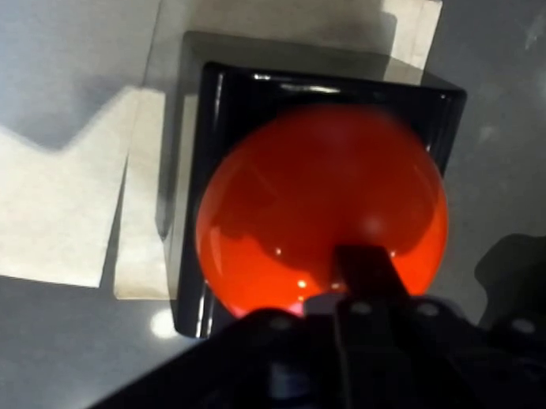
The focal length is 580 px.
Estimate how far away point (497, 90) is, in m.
0.287
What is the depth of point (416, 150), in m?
0.185
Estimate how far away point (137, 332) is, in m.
0.307
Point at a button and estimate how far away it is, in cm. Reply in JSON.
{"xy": [306, 195], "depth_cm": 16.9}
